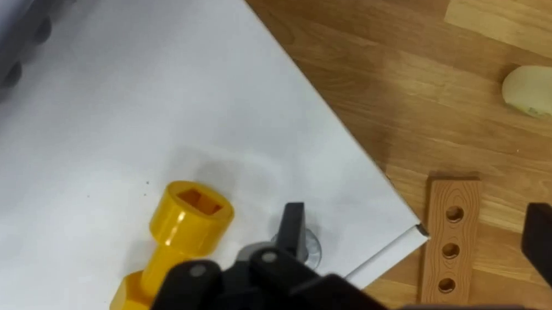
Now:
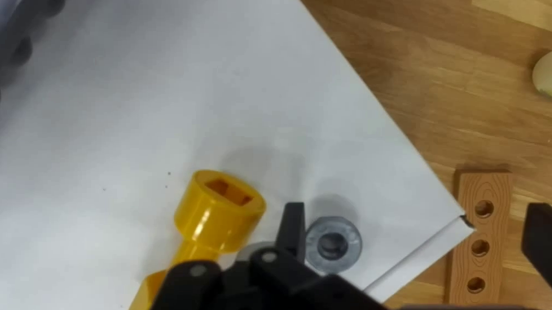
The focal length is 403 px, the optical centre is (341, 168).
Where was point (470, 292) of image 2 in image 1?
[441, 292]
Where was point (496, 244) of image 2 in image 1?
[466, 248]
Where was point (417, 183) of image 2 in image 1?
[374, 195]
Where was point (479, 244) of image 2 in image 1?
[450, 247]
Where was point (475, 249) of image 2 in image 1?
[446, 251]
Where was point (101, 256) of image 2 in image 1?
[84, 256]
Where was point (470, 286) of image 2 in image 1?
[442, 287]
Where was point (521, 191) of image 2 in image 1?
[490, 198]
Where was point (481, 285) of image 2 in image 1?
[452, 286]
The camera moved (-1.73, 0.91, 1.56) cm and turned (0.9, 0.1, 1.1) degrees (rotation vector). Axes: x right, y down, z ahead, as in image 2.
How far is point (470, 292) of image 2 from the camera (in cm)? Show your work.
Match in image 1: (441, 292)
Lens distortion: small
Corrected for the turn = (441, 292) rotated by (-0.9, -0.1, -1.1) degrees = (443, 297)
Disparity in x = 443 - 470 = -27 px
Pixels from centre = 443 - 341 = 102 px
Depth = (focal length * move right - pixels from centre * move ahead) / disparity = (403 * (-1.73) - 102 * 1.56) / (-27) = (-697.19 - 159.12) / (-27) = -856.31 / (-27) = 31.7 cm
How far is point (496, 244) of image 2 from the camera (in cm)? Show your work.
Match in image 1: (466, 248)
Lens distortion: small
Corrected for the turn = (466, 248) rotated by (-0.9, -0.1, -1.1) degrees = (467, 252)
Disparity in x = 467 - 496 = -29 px
Pixels from centre = 467 - 341 = 126 px
Depth = (focal length * move right - pixels from centre * move ahead) / disparity = (403 * (-1.73) - 126 * 1.56) / (-29) = (-697.19 - 196.56) / (-29) = -893.75 / (-29) = 30.8 cm
